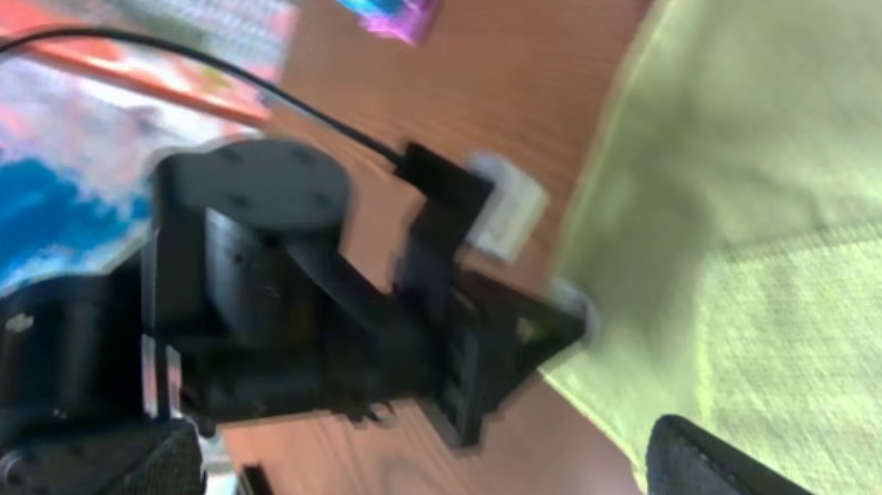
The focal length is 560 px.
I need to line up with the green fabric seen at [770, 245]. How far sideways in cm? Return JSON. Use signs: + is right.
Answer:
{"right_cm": 15.3}
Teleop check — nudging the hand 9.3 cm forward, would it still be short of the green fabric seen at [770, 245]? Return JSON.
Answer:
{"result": true}
